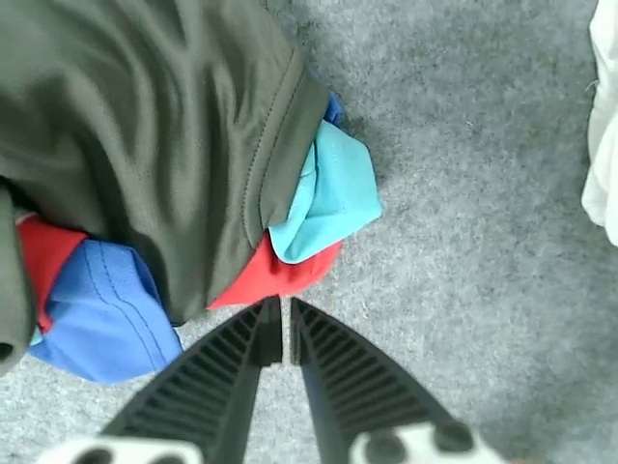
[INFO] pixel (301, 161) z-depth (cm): 19.4
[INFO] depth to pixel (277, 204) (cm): 20.2
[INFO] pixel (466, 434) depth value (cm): 7.5
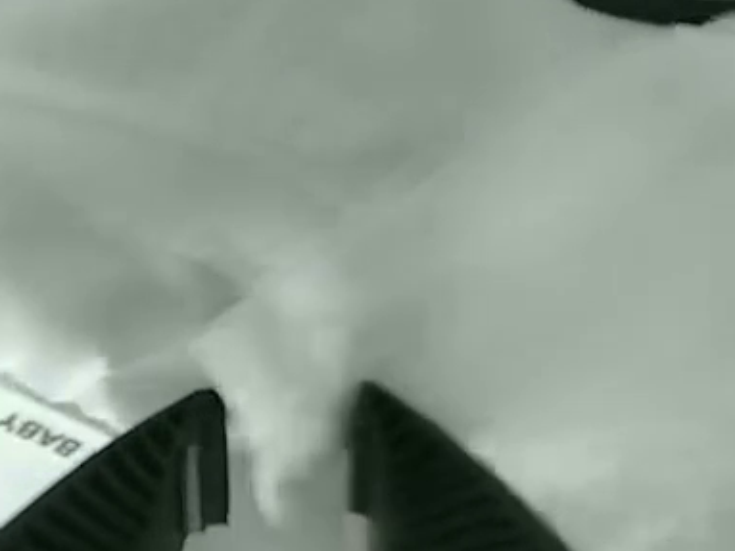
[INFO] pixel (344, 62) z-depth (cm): 11.7
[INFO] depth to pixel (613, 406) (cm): 13.8
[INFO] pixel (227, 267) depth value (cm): 12.2
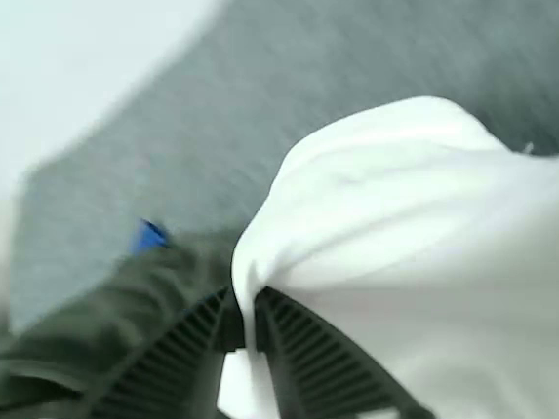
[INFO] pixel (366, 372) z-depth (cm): 9.0
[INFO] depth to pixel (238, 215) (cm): 33.9
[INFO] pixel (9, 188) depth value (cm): 55.1
